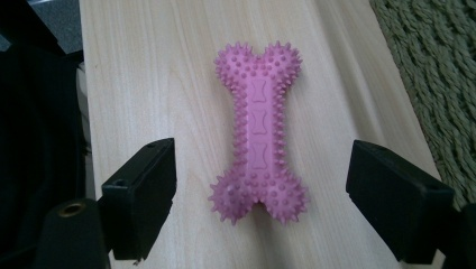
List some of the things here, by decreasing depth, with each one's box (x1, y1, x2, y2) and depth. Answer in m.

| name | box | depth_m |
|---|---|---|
| black fabric | [0, 45, 84, 268] | 0.241 |
| green knitted fabric | [370, 0, 476, 207] | 0.148 |
| pink rubber bone toy | [209, 41, 308, 224] | 0.142 |

